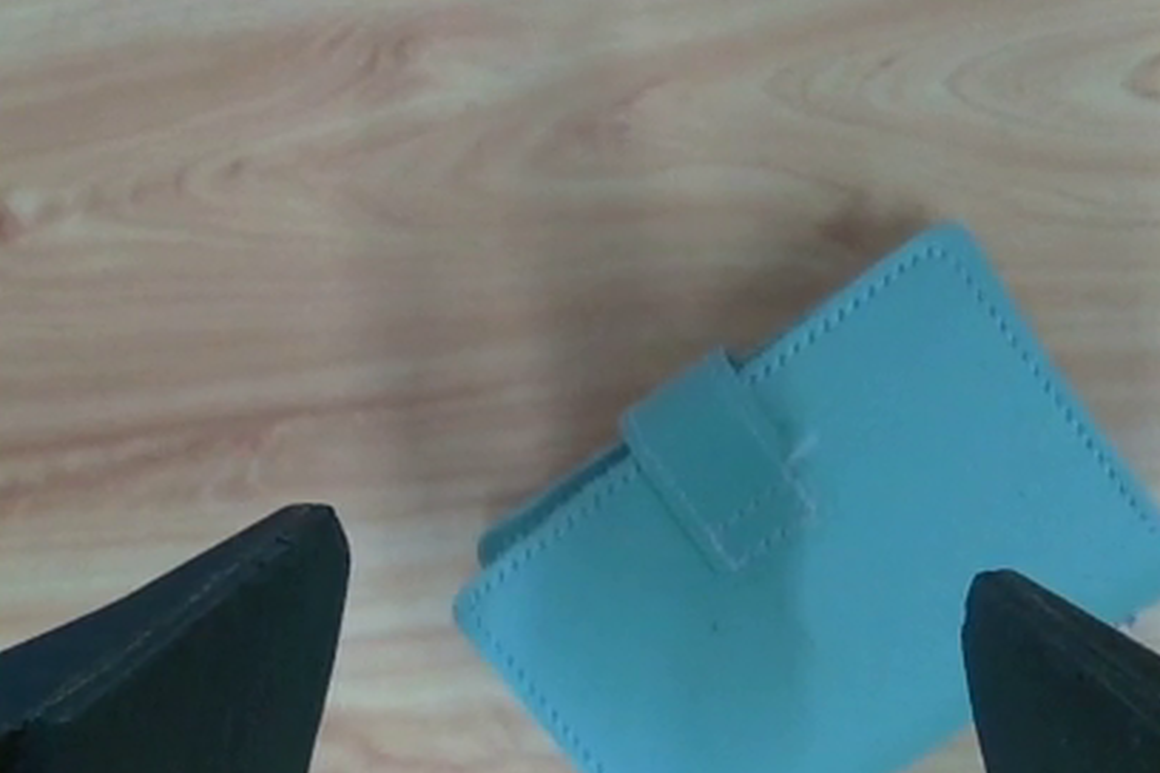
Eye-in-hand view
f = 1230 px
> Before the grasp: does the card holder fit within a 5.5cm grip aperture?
No
